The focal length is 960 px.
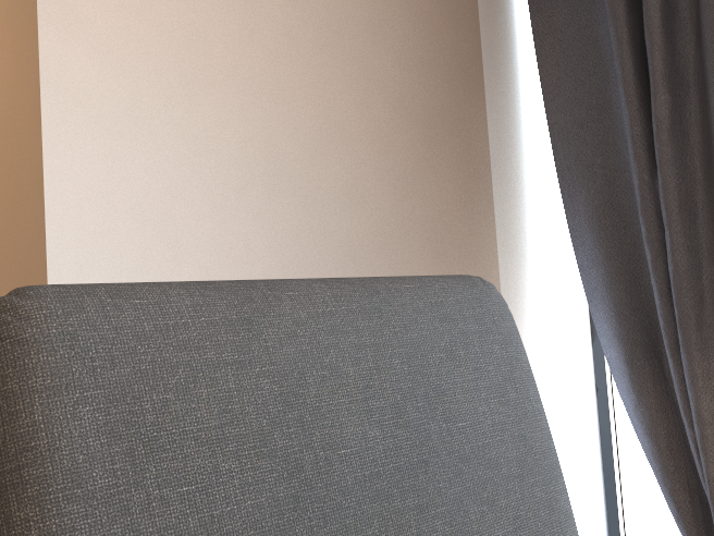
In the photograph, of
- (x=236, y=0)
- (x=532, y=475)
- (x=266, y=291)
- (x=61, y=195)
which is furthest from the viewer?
(x=236, y=0)

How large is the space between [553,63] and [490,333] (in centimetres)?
238

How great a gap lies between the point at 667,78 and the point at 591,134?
1.13ft

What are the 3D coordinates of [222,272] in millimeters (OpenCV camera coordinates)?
(-269, 9, 1984)

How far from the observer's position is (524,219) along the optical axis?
2.80 m

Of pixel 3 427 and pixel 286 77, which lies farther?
pixel 286 77

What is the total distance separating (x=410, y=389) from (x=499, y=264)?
2132 millimetres

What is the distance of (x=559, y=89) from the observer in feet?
9.41

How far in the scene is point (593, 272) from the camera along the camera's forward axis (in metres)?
2.82

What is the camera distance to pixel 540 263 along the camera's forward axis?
2836 millimetres

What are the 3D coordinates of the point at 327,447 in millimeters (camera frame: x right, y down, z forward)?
(-16, 97, 529)

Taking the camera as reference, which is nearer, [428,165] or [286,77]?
[286,77]

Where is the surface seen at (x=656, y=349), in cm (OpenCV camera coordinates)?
(87, 24, 272)

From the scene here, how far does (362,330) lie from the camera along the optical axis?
579 mm

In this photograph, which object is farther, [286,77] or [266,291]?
[286,77]

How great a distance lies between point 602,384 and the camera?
2.98m

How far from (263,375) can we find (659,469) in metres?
2.38

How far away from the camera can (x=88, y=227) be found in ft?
5.84

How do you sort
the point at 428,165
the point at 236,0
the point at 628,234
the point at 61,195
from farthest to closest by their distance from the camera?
the point at 628,234
the point at 428,165
the point at 236,0
the point at 61,195

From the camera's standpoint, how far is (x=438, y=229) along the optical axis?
8.20ft

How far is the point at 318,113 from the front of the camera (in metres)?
2.22

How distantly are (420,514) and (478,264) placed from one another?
208 cm

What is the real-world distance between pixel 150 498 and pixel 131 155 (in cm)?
147
